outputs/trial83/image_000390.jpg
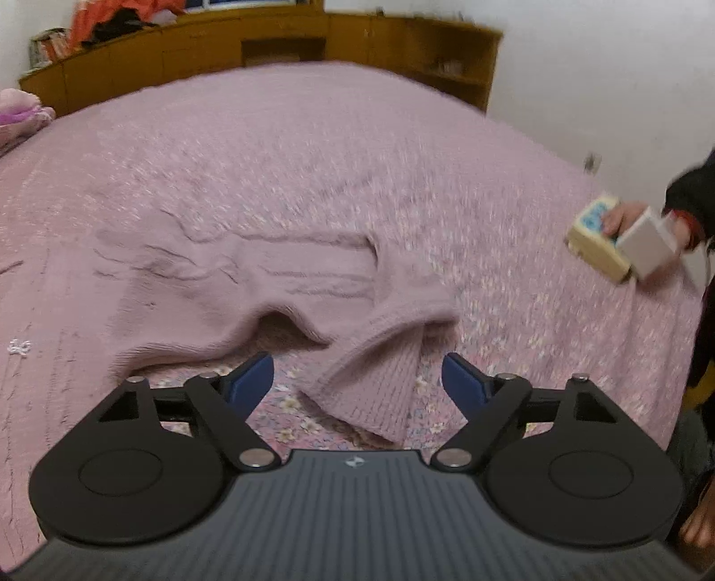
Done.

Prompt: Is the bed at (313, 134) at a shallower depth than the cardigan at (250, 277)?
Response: no

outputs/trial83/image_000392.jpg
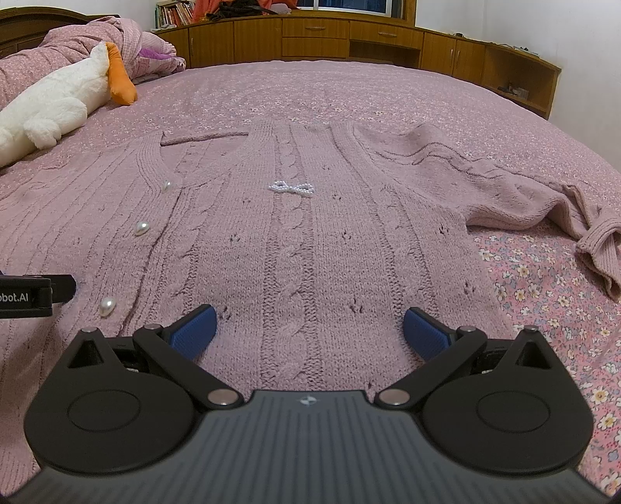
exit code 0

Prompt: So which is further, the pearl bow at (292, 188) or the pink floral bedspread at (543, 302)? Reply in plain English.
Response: In this photo, of the pearl bow at (292, 188) and the pink floral bedspread at (543, 302), the more distant one is the pearl bow.

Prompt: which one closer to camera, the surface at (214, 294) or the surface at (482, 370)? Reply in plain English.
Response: Comparing how far the surface at (214, 294) and the surface at (482, 370) are from the camera, the nearer is the surface at (482, 370).

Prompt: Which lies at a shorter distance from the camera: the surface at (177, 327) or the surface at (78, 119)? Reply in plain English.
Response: In the comparison between the surface at (177, 327) and the surface at (78, 119), the closer to the camera is the surface at (177, 327).

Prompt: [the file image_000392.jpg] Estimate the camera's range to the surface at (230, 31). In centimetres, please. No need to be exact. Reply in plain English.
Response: The depth at the surface at (230, 31) is 179 cm.

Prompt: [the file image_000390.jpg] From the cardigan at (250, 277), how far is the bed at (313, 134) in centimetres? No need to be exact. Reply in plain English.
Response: The straight-line distance between the cardigan at (250, 277) and the bed at (313, 134) is 32 cm.

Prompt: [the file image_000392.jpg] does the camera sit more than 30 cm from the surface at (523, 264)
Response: no

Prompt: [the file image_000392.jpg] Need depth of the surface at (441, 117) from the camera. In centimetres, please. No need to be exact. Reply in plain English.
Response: The depth of the surface at (441, 117) is 45 cm.

